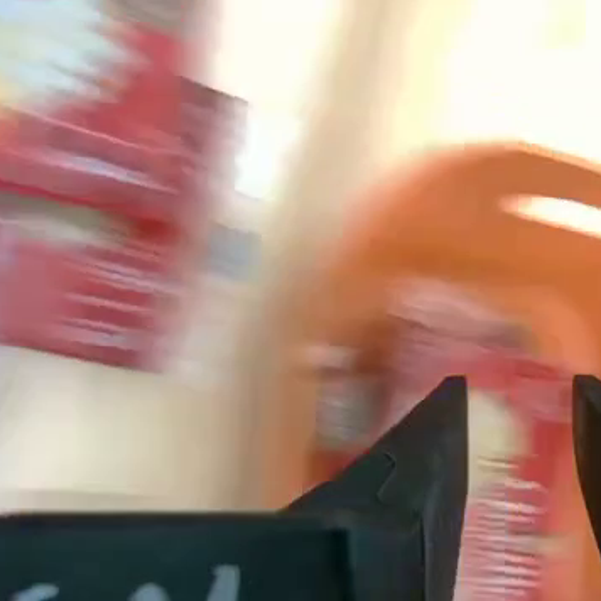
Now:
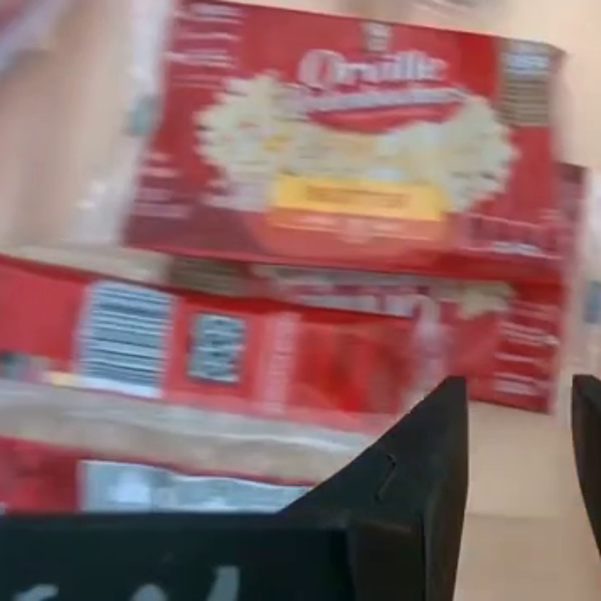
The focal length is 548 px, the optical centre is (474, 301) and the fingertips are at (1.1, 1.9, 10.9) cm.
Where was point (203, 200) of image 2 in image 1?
out of view
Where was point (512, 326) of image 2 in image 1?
[106, 266]
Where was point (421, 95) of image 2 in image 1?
out of view
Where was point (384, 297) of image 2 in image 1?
out of view
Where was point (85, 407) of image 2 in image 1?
out of view
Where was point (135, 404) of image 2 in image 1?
out of view
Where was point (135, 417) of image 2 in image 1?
out of view
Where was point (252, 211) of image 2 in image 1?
out of view
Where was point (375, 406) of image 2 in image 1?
out of view
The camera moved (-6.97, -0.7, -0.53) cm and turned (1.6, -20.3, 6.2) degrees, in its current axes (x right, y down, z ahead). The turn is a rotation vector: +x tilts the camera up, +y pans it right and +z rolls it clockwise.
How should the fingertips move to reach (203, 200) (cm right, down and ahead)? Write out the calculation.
In image 1: out of view, so can't triangulate
Depth by eye ≈ 20.1 cm
Right of the camera = (x - centre x) · depth / focal length = (203 - 474) · 20.1 / 548 = -9.9 cm
Down from the camera = (y - centre y) · depth / focal length = (200 - 301) · 20.1 / 548 = -3.7 cm
From the fingertips = (right, down, depth) - fingertips = (-9.9, -3.7, 20.1) - (1.1, 1.9, 10.9) = (-11.0, -5.6, 9.2) cm
Is that point where the fingertips would close? no
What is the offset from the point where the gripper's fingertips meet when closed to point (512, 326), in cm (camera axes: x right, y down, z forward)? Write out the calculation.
In image 1: (106, 266)
Lens distortion: small
Without the rotation = (106, 266) rotated by (-1.6, 20.3, -6.2) degrees = (341, 310)
Disparity in x = 341 - 512 = -171 px
Pixels from centre = 341 - 474 = -133 px
Depth = (focal length · move right - pixels from centre · move ahead) / disparity = (548 · (-6.97) - (-133) · (-0.53)) / (-171) = (-3819.56 - 70.49) / (-171) = -3890.05 / (-171) = 22.7 cm
Right of the camera = (x - centre x) · depth / focal length = (512 - 474) · 22.7 / 548 = 1.6 cm
Down from the camera = (y - centre y) · depth / focal length = (326 - 301) · 22.7 / 548 = 1.0 cm
From the fingertips = (right, down, depth) - fingertips = (1.6, 1.0, 22.7) - (1.1, 1.9, 10.9) = (0.5, -0.9, 11.8) cm
Is that point where the fingertips would close? no
